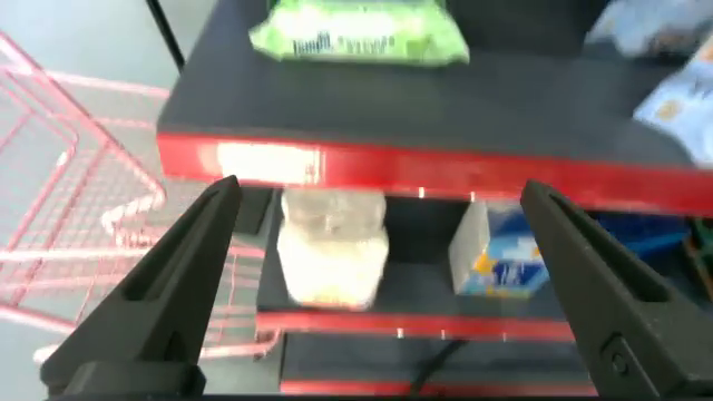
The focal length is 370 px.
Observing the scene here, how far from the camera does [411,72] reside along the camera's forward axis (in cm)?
36.1

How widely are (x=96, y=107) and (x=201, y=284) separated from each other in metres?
1.934

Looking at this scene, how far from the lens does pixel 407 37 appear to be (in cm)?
33.3

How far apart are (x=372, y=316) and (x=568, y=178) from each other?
0.437m

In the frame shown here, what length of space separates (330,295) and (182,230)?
53.6cm

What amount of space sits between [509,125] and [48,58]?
2.299 m

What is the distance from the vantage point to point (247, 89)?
337mm

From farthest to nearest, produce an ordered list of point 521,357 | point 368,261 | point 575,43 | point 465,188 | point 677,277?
point 521,357
point 677,277
point 368,261
point 575,43
point 465,188

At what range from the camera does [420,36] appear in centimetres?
33.2

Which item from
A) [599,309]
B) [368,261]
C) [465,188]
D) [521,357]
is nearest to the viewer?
[599,309]

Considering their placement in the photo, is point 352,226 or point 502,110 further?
point 352,226

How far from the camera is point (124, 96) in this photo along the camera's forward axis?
1663mm

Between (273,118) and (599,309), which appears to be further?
(273,118)

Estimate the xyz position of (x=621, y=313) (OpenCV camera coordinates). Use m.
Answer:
(0.058, 0.023, 0.079)

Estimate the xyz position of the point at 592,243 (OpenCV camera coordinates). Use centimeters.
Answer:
(6.4, 1.0, 9.9)

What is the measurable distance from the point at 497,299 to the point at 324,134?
1.719 feet

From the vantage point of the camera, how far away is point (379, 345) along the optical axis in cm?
99.9

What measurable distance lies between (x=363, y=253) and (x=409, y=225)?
0.772 ft

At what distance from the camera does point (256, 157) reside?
0.310 m

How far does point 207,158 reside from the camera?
1.033 feet

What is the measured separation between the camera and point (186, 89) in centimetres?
33.5

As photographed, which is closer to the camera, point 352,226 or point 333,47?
point 333,47

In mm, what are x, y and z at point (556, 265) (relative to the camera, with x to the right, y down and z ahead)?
(59, 17, 106)
